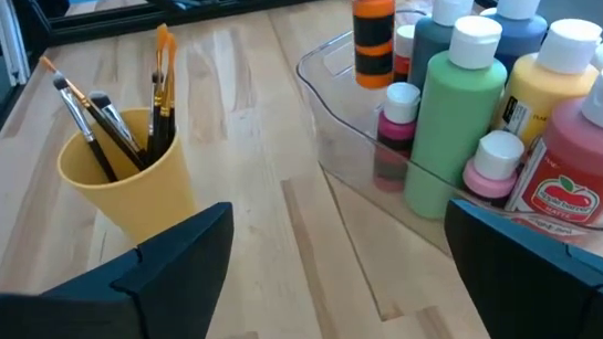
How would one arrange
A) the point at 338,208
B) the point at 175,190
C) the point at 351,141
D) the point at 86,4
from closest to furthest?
1. the point at 175,190
2. the point at 351,141
3. the point at 338,208
4. the point at 86,4

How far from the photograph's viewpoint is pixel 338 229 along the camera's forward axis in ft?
1.038

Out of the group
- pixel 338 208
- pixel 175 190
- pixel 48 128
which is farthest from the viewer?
pixel 48 128

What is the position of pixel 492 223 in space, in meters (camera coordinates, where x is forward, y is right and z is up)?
(0.088, 0.048, -0.013)

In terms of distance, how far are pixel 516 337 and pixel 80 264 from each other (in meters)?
0.337

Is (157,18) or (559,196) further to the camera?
(157,18)

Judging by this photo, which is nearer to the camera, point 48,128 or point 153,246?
point 153,246

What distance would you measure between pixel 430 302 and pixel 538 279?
0.705 feet

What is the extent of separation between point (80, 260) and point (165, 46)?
20.3cm

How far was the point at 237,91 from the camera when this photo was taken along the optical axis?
47.3cm

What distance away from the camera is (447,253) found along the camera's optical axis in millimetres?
287

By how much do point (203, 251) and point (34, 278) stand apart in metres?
0.311

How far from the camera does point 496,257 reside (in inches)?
3.27

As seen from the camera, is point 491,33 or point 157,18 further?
point 157,18

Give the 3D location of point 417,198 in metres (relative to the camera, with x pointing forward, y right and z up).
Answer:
(0.298, 0.097, -0.024)

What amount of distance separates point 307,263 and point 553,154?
0.626 ft

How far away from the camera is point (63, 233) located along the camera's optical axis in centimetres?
33.8

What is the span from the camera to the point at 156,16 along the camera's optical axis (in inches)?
24.17

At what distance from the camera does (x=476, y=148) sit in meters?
0.245

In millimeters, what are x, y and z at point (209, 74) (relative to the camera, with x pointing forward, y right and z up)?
(507, -128, 133)

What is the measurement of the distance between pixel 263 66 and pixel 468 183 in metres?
0.350

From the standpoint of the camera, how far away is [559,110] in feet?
0.605

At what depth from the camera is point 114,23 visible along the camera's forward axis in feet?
1.993
